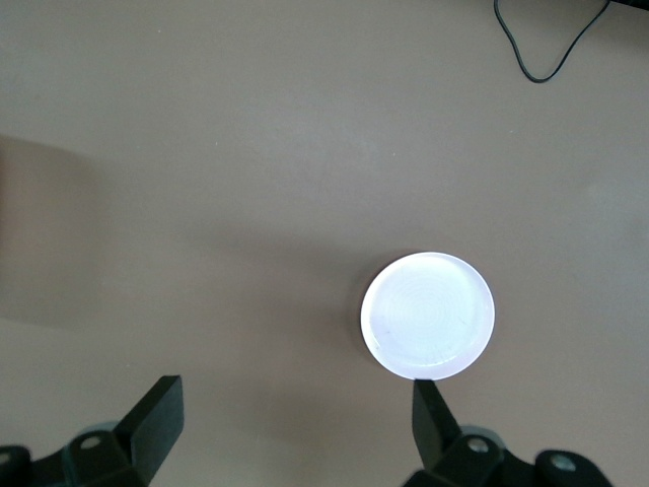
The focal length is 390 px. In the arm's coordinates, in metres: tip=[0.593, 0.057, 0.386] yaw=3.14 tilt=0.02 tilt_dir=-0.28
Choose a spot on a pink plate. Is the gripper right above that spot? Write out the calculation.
Pink plate: at (428, 316)
Where the gripper would land: (323, 256)
Offset right in the image ≈ 0.148 m
Offset up in the image ≈ -0.085 m
Image right, in the arm's axes = (cos(yaw), sin(yaw)) = (cos(3.14), sin(3.14)) = (-1.000, 0.002)
Image up, in the arm's axes = (-sin(yaw), cos(yaw)) = (-0.002, -1.000)
Move = offset right × image right + offset up × image up = 0.148 × (-1.000, 0.002) + (-0.085) × (-0.002, -1.000) = (-0.148, 0.085) m
Goal = tip + move = (0.593, 0.057) + (-0.148, 0.085) = (0.445, 0.142) m
Distance to move = √((-0.148)² + 0.085²) = 0.171 m
Lined up (within 0.02 m)? 0.171 ≥ 0.02, so no
